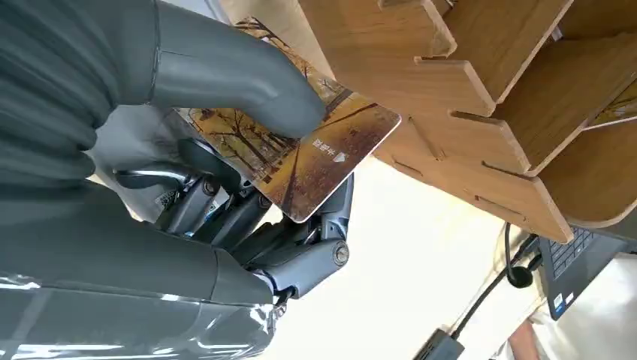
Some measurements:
Depth reading at pixel (490, 222) (centimeters)? No need to be exact. Answer in JSON. Answer: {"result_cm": 32}
How far into the scene is pixel (502, 237), counting from the camera (centimeters)? No need to be exact. Answer in JSON. Answer: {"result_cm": 34}
Could you check if pixel (538, 198) is closer to the camera than 16 centimetres? Answer in JSON. Answer: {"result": true}
